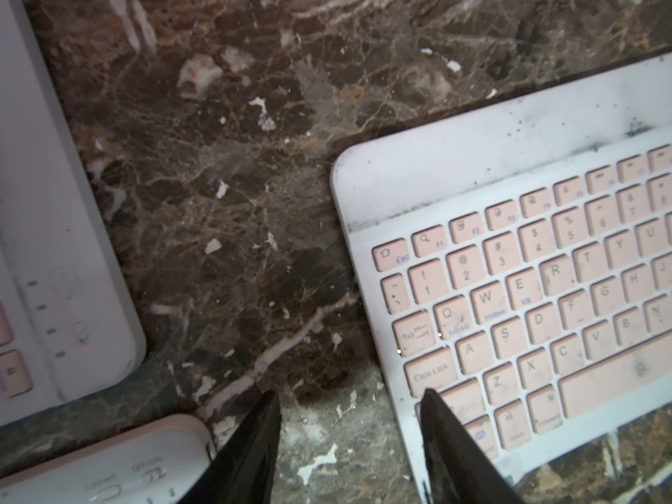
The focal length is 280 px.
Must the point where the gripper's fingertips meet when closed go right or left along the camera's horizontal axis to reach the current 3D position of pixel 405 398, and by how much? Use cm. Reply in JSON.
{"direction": "right", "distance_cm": 2.4}

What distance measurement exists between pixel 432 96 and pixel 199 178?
96 mm

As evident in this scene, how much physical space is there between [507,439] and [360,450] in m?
0.065

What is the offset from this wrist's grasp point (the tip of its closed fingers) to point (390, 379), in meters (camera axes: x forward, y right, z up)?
(0.020, 0.018, 0.000)

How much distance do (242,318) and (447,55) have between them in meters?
0.129

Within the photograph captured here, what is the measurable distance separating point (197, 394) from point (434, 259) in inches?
4.15

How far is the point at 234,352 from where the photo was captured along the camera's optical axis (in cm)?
11.3

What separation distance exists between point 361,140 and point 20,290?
0.416ft

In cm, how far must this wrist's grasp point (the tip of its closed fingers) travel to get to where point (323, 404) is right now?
2.6

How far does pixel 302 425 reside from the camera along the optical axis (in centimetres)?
11.8

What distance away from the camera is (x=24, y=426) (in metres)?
0.108

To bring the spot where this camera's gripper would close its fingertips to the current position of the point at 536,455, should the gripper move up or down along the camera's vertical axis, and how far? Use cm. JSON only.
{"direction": "down", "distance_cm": 3.7}

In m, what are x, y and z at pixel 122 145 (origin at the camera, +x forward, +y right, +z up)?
(0.103, -0.075, 0.036)

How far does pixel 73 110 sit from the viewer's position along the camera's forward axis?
0.101 m

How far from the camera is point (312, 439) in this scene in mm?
119

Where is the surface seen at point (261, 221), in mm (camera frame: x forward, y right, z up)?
(110, -28, 11)

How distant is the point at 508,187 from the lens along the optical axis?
115 millimetres

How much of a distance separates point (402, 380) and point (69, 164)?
0.460 ft

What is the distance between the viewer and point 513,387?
0.121 m

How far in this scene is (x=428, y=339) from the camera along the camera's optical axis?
0.116 metres

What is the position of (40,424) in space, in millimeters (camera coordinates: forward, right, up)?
(108, -106, -58)

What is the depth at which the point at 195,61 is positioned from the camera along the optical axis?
0.338 ft
